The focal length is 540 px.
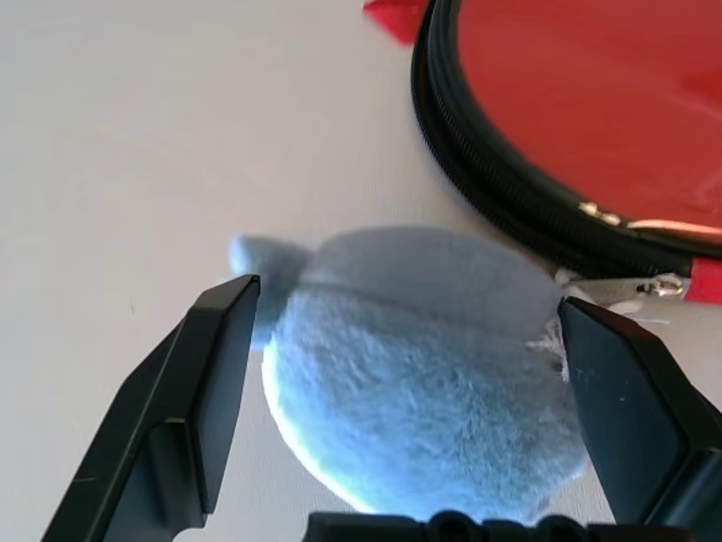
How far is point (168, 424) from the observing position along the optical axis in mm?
76

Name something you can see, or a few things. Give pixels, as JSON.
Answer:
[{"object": "grey pouch", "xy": [420, 359]}]

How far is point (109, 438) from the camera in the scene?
0.073 metres

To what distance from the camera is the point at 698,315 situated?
168 mm

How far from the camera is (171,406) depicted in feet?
0.258

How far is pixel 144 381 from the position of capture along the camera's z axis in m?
0.085

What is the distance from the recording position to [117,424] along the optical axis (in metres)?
0.076

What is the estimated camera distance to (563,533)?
59 millimetres

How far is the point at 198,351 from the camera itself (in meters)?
0.091
